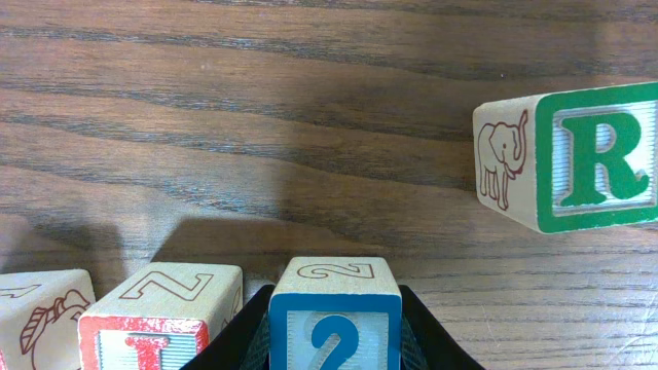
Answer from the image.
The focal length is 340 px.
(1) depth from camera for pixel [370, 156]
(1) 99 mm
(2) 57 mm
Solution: 1
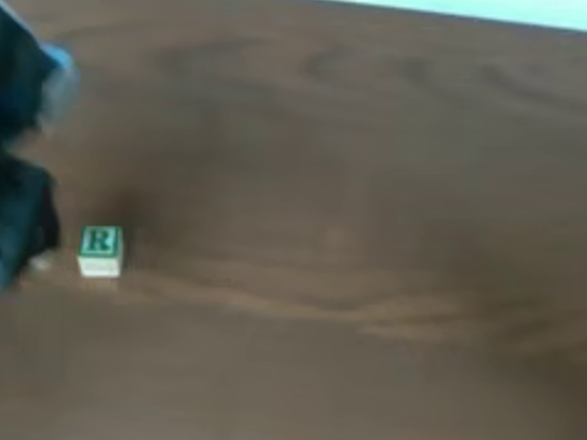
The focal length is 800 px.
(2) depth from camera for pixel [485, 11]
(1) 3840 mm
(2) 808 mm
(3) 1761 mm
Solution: 2
